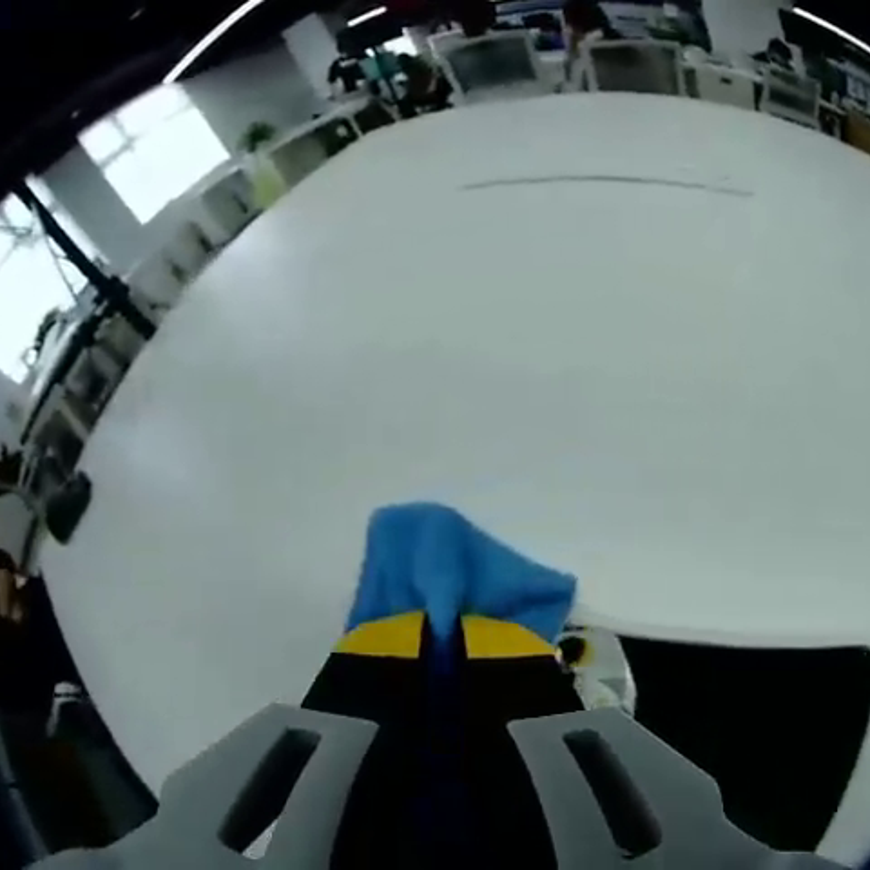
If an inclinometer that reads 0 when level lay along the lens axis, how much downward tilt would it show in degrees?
52 degrees
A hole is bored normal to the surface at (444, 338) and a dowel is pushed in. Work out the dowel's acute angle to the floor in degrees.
90 degrees
